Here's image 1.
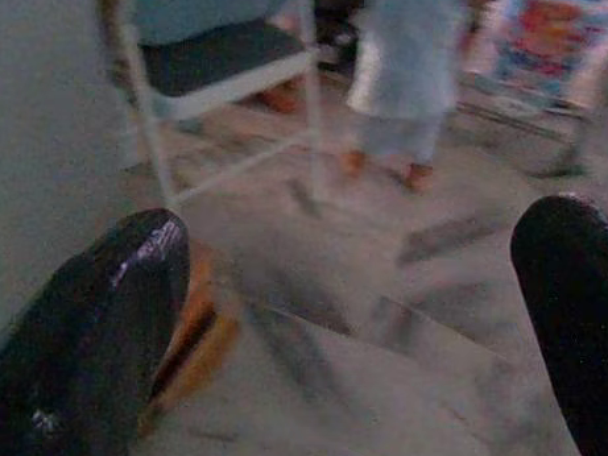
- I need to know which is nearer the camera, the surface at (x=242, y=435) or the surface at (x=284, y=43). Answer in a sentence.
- Between the surface at (x=242, y=435) and the surface at (x=284, y=43), the one closer to the camera is the surface at (x=242, y=435).
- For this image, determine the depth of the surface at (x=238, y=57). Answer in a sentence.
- Judging by eye, the surface at (x=238, y=57) is 38.3 in from the camera.
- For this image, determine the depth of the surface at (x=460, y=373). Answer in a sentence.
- The photo places the surface at (x=460, y=373) at a depth of 38.6 in.
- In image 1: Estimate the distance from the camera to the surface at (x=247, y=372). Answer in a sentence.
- Judging by eye, the surface at (x=247, y=372) is 36.8 in from the camera.
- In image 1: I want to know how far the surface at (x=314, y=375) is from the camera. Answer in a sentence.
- From the lens, the surface at (x=314, y=375) is about 37.1 in away.
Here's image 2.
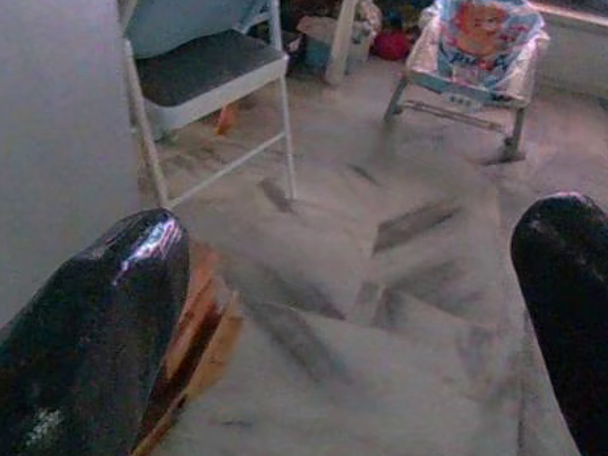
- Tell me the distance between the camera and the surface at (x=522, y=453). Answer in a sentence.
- In this image, the depth of the surface at (x=522, y=453) is roughly 36.7 in.
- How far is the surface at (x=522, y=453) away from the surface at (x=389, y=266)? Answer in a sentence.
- Going straight from the surface at (x=522, y=453) to the surface at (x=389, y=266) covers 18.4 in.
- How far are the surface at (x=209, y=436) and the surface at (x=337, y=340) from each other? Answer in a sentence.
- The straight-line distance between the surface at (x=209, y=436) and the surface at (x=337, y=340) is 12.1 in.
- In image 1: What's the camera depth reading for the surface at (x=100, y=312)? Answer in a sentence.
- From the lens, the surface at (x=100, y=312) is about 2.7 in away.
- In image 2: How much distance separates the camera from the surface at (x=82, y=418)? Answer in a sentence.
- Judging by eye, the surface at (x=82, y=418) is 2.4 in from the camera.
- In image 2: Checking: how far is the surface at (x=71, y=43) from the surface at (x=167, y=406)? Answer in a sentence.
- The vector from the surface at (x=71, y=43) to the surface at (x=167, y=406) has a length of 21.9 in.
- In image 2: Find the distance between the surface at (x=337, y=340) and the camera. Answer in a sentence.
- The photo places the surface at (x=337, y=340) at a depth of 41.5 in.
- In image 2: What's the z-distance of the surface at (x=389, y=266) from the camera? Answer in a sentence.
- The z-distance from the camera to the surface at (x=389, y=266) is 48.8 in.
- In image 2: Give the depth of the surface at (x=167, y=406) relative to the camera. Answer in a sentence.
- The distance from the camera to the surface at (x=167, y=406) is 33.2 in.
